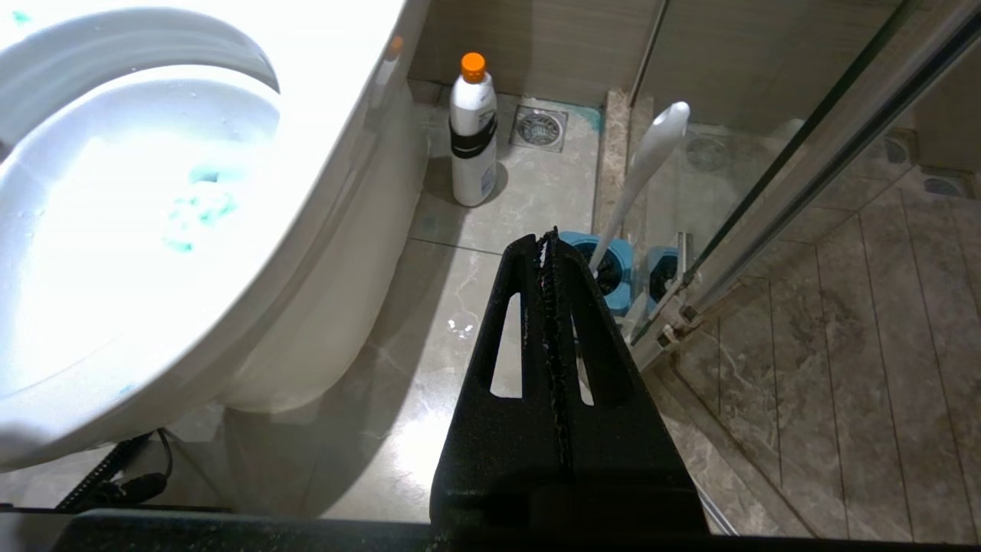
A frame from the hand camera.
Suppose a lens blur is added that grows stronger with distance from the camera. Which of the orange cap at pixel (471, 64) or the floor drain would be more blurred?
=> the floor drain
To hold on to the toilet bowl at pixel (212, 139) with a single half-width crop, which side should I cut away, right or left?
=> right
